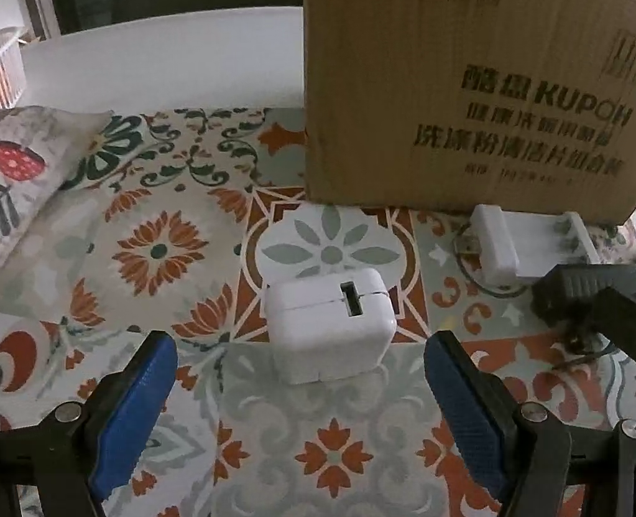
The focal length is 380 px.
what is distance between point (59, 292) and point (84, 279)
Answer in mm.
Approx. 17mm

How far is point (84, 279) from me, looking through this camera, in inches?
Approx. 7.1in

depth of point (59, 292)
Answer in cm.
Approx. 17.4cm

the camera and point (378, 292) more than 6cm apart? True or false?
True

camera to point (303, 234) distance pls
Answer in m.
Approx. 0.203m

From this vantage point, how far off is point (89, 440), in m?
Approx. 0.064m

